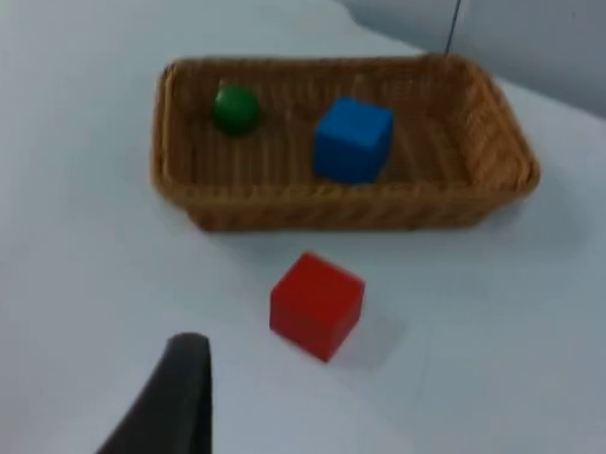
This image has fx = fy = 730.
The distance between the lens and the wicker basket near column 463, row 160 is 25.3 inches.
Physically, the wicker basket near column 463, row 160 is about 11.5 inches in length.
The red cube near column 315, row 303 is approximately 2.5 inches in width.
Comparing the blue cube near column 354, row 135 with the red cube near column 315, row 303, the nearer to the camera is the red cube.
